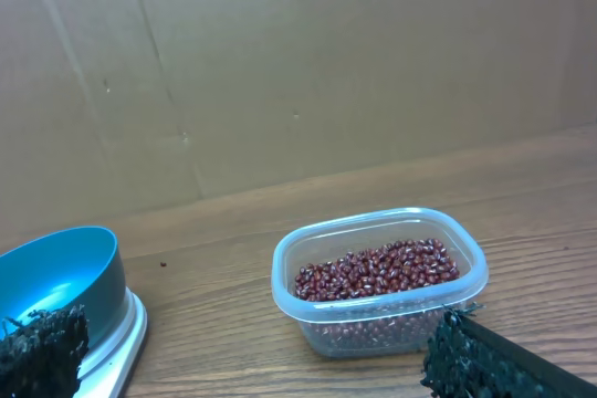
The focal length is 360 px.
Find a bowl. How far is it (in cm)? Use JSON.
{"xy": [389, 321], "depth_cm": 25.0}
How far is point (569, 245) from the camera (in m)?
0.34
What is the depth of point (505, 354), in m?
0.07
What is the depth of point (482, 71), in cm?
53.8
